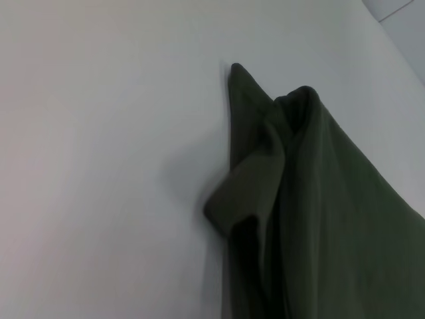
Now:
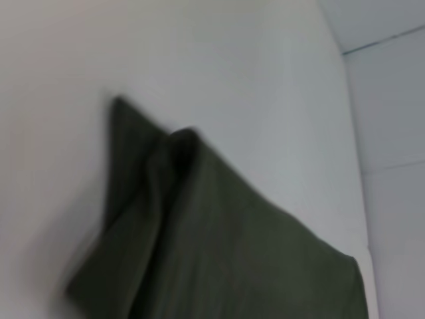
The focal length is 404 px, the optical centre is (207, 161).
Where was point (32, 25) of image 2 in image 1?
[139, 117]
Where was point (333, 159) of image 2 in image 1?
out of view
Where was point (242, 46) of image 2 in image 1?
[347, 118]
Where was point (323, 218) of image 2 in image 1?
out of view
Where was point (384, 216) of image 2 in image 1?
out of view
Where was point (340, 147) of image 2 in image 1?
out of view
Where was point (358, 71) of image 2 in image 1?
out of view
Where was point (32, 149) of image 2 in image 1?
[144, 257]
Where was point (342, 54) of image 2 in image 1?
out of view
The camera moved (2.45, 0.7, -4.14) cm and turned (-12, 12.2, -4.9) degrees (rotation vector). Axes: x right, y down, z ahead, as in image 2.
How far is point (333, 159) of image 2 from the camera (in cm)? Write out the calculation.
In image 1: out of view, so can't triangulate
Depth ≈ 79.4 cm
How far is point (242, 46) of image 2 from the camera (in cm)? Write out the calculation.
In image 1: (347, 118)
Lens distortion: small
Corrected for the turn = (347, 118) rotated by (12, -12.2, 4.9) degrees = (266, 42)
Shift in x = 266 − 242 = 24 px
Pixels from centre = 266 − 207 = 59 px
Depth = (focal length × move right − pixels from centre × move ahead) ÷ shift = (404 × 2.45 − 59 × (-4.14)) ÷ 24 = (989.8 − (-244.26)) ÷ 24 = 1234.06 ÷ 24 = 51.4 cm
